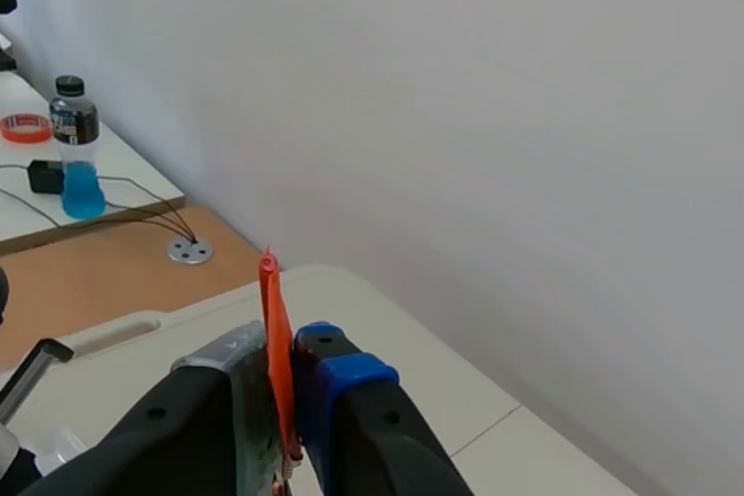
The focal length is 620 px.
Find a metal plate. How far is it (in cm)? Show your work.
Pixel: (188, 252)
Opposite edges: (168, 250), (211, 250)
Size in pixels = 211 - 168 = 43 px
True size ~ 7.1 cm
Distance from the camera = focal length * true size / size in pixels = 620 * 7.1 / 43 = 102.4 cm
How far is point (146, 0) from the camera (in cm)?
102.6
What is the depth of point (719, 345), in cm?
56.1
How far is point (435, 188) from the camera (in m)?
0.733
